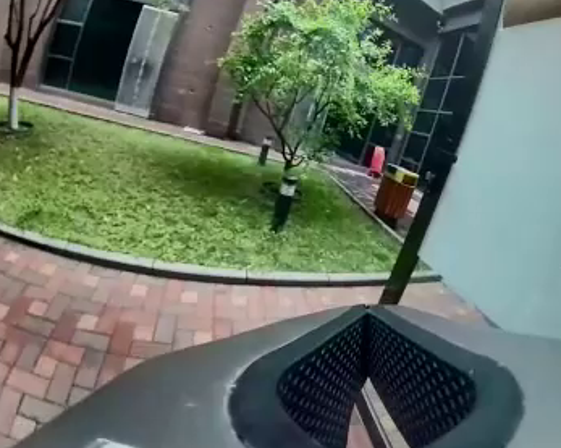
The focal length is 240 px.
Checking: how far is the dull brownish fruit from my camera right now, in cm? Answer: There isn't a dull brownish fruit in this view.
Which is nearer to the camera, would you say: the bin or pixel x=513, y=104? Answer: pixel x=513, y=104
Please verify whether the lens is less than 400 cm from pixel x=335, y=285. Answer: yes
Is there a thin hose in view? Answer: no
